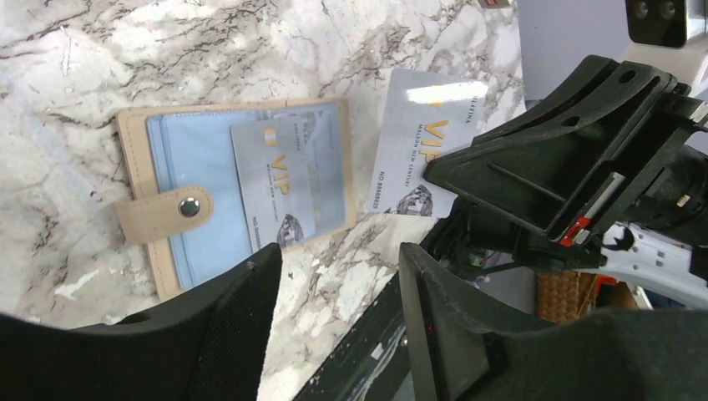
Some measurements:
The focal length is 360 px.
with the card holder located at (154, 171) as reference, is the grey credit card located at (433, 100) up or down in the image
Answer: up
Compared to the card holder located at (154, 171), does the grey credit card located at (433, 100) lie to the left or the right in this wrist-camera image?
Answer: right
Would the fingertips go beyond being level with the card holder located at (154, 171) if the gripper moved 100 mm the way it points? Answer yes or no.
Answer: yes
